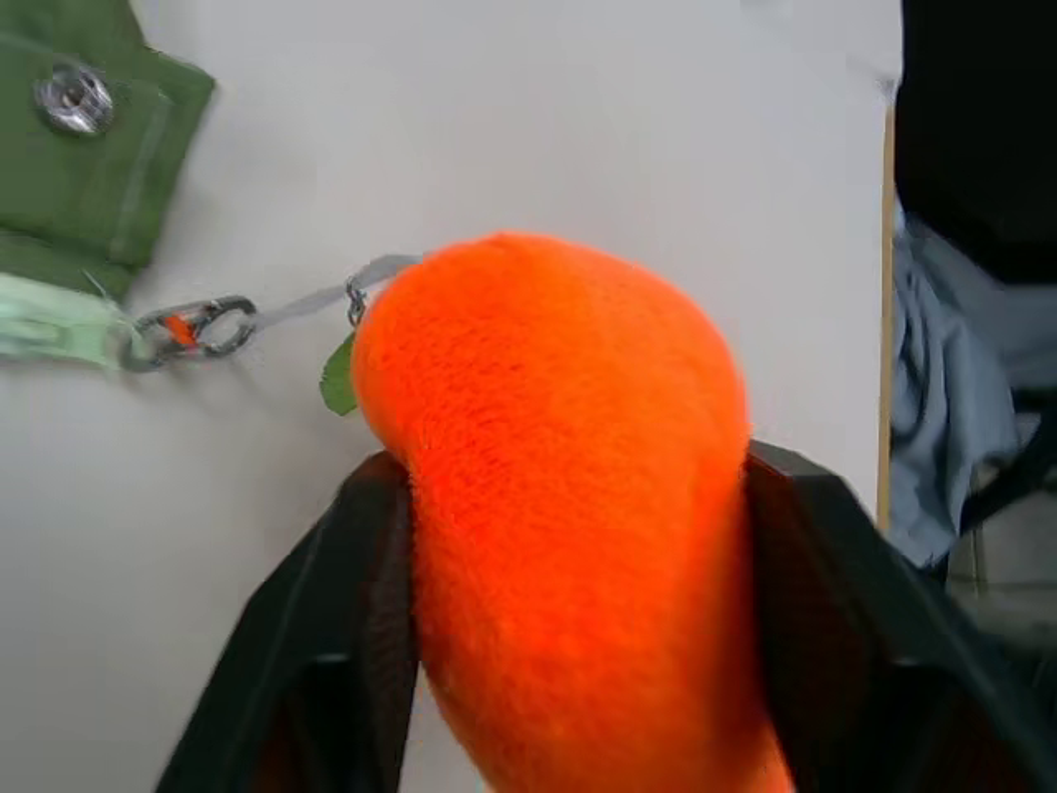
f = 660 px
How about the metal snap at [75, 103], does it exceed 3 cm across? no
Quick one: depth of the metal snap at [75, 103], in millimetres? around 145 mm
